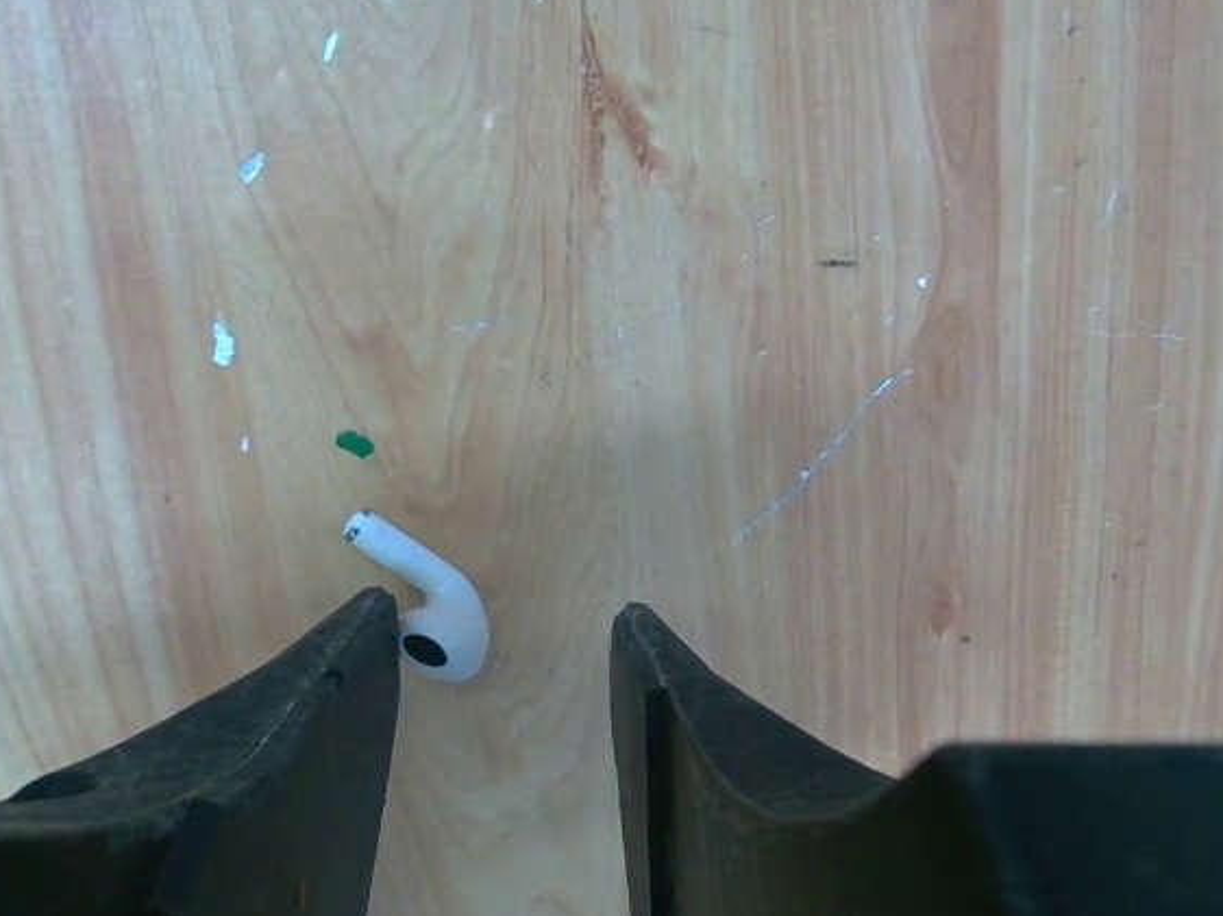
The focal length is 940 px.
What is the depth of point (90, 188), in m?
0.13
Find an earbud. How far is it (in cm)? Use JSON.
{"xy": [442, 625], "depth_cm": 15.8}
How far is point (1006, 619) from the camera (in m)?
0.19
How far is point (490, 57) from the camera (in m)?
0.14
